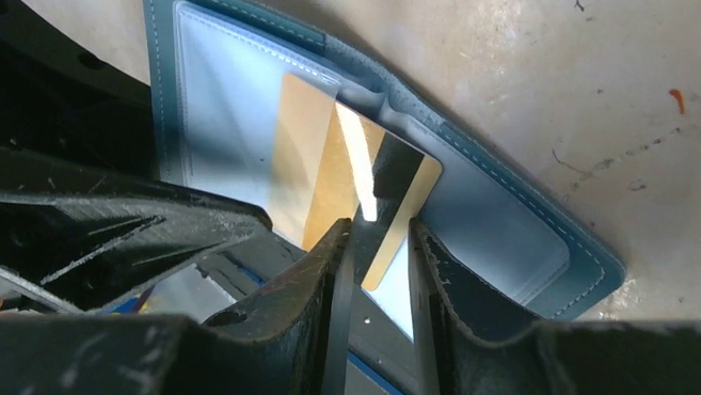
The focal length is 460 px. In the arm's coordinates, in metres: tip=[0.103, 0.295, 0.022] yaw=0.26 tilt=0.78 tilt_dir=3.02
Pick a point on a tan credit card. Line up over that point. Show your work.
Tan credit card: pixel (348, 169)
Spot straight below the gripper: (385, 223)
Offset right in the image: about -0.012 m
Offset up in the image: about 0.018 m
Image right, in the arm's axes = (cos(yaw), sin(yaw)) = (cos(0.26), sin(0.26)) = (0.966, 0.257)
Image up, in the arm's axes = (-sin(yaw), cos(yaw)) = (-0.257, 0.966)
Move = offset right * image right + offset up * image up = -0.012 * (0.966, 0.257) + 0.018 * (-0.257, 0.966) = (-0.016, 0.014) m
Goal = tip + move = (0.103, 0.295) + (-0.016, 0.014) = (0.087, 0.309) m
Length of the move = sqrt((-0.016)^2 + 0.014^2) = 0.021 m
Lined up before the move (within 0.02 m)? 0.021 >= 0.02, so no
